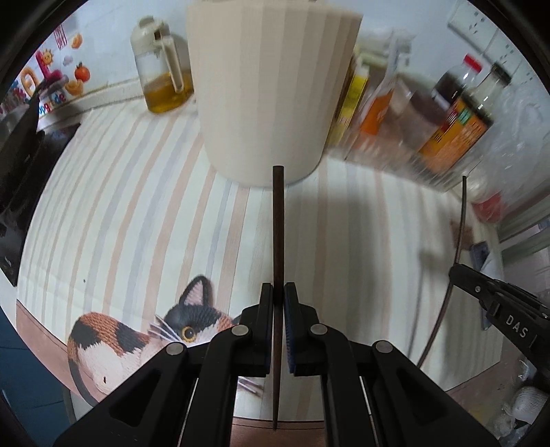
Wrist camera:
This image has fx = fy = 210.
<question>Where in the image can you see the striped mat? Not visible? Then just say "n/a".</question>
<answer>[138, 206]</answer>
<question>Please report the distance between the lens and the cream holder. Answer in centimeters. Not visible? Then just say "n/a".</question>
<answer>12.5 centimetres</answer>
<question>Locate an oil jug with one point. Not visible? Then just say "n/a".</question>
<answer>[162, 69]</answer>
